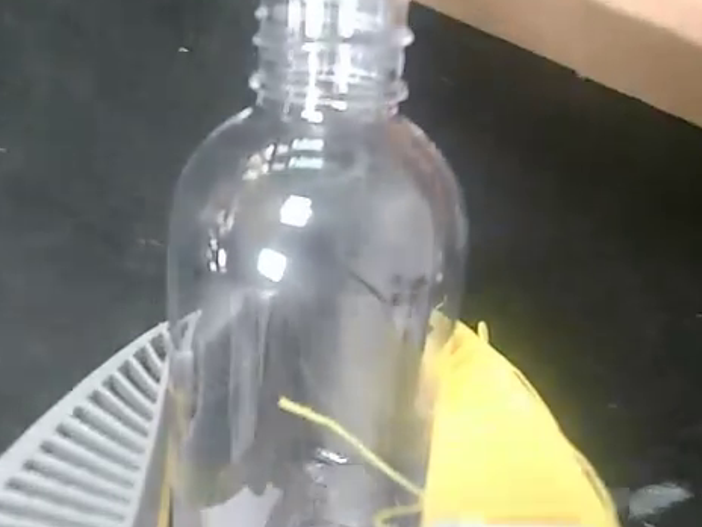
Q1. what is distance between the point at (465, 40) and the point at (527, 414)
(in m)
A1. The distance is about 0.090 meters.

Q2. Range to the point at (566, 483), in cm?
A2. That's 9.1 centimeters.

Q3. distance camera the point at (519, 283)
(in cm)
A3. Close to 16.4 centimeters.

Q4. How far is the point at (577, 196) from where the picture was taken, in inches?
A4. It's about 6.3 inches away.

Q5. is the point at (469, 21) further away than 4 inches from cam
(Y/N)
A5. Y

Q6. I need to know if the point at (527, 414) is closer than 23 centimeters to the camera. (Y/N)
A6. Y

